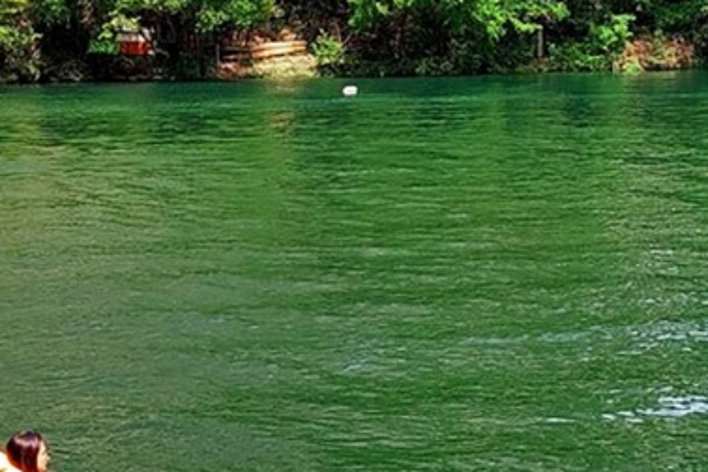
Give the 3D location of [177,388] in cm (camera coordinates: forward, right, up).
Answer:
(1714, -219, -189)

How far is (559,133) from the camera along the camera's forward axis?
44072mm

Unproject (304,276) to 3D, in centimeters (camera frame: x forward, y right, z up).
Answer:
(2317, -83, -67)

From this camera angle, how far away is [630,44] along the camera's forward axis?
79.2m

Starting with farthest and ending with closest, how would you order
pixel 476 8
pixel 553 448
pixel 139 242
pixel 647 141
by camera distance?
pixel 476 8 > pixel 647 141 > pixel 139 242 > pixel 553 448

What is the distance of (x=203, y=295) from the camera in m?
21.9

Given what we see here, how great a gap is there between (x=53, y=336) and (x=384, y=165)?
1859cm

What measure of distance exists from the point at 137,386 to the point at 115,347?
1.91 metres

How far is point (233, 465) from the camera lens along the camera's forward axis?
14525 mm

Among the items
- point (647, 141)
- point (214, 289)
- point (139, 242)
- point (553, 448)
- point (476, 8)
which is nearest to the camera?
point (553, 448)

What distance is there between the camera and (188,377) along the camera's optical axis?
1757 cm

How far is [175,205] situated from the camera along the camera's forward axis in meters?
31.0

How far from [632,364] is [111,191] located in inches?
735

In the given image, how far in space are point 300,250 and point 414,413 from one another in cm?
981

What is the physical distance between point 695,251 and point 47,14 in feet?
200

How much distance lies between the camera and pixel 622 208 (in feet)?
95.3

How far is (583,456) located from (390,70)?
66077 millimetres

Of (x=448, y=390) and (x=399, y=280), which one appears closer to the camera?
(x=448, y=390)

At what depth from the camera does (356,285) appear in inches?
880

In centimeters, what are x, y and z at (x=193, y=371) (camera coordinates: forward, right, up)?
(1779, -205, -174)

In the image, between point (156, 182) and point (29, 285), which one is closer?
point (29, 285)

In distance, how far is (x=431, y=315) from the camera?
2041 centimetres

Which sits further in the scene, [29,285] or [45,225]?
[45,225]
